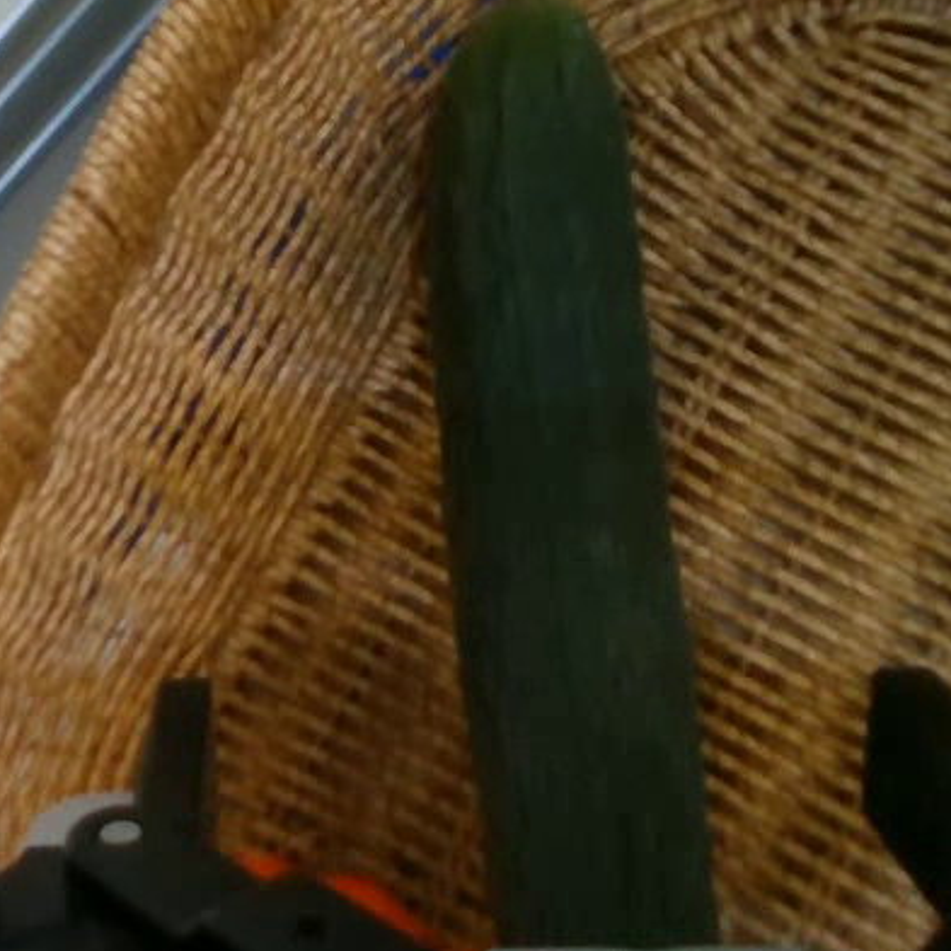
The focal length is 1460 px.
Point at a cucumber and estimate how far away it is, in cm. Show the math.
Pixel: (567, 603)
Opposite edges: (443, 486), (664, 461)
Span in pixels = √((664 − 443)² + (486 − 461)²) = 222 px
True span ≈ 4.0 cm
Distance = focal length × true span / span in pixels = 1460 × 4.0 / 222 = 26.3 cm
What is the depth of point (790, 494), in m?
0.282
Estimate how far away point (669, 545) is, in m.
0.258
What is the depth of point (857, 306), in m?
0.287
